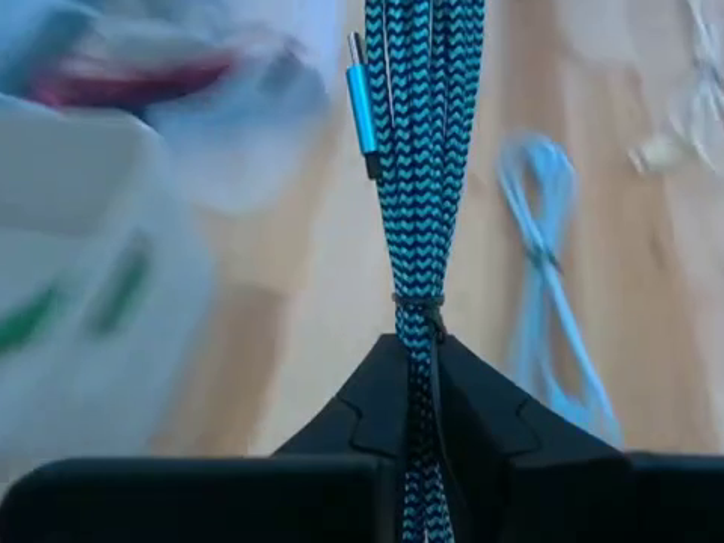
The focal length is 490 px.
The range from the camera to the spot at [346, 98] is 309 millimetres.
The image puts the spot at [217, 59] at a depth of 295 millimetres.
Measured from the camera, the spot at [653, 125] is 265 millimetres away.
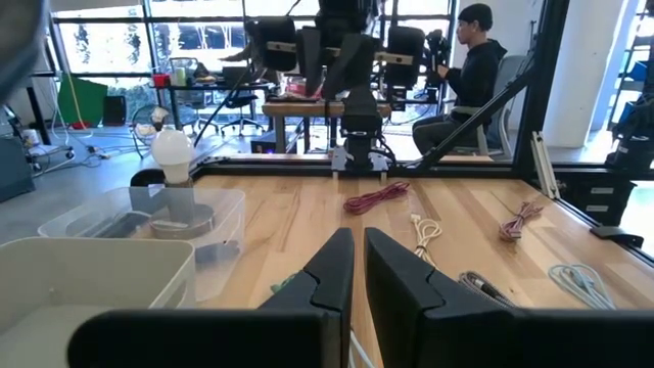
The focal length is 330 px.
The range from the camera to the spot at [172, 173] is 480 millimetres.
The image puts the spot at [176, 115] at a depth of 3989 millimetres.
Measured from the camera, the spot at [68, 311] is 330 millimetres away.
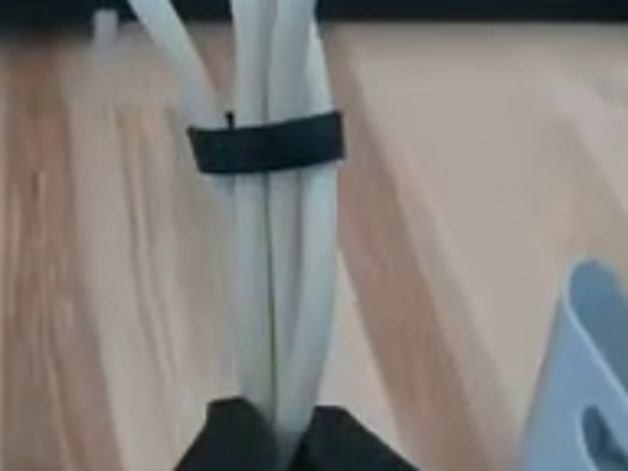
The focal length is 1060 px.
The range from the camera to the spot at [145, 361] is 366 millimetres.
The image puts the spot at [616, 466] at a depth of 328 millimetres.
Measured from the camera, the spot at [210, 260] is 410 millimetres away.
